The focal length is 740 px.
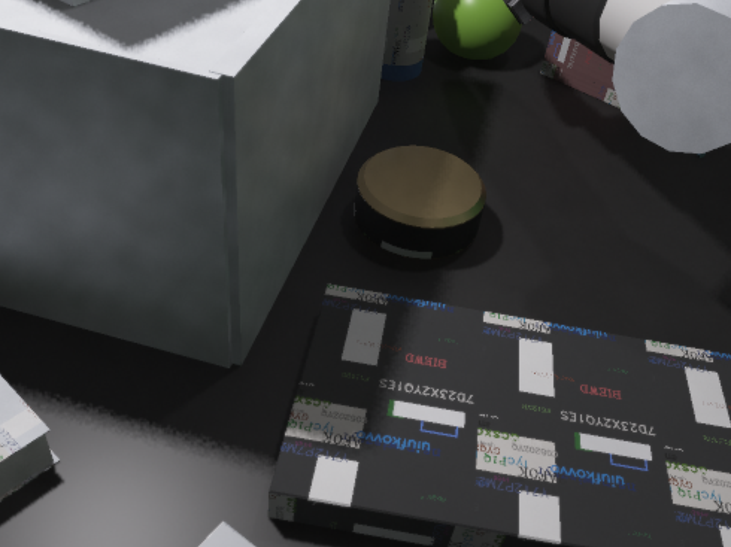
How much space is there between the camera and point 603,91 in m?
0.64

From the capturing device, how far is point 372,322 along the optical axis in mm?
400

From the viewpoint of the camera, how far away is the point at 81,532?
33.1 cm

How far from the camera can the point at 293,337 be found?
41.8 cm

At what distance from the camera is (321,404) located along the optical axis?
0.36m

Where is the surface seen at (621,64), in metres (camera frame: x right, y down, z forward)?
(0.137, -0.112, 0.382)

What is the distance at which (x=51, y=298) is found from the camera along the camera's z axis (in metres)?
0.40

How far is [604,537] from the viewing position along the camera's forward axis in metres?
0.32

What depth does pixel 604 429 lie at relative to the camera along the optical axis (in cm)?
36.4

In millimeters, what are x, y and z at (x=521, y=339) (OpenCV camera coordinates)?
(85, 36, 401)

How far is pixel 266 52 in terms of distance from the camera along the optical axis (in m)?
0.31

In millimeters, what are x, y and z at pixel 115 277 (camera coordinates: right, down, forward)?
(-123, 2, 373)
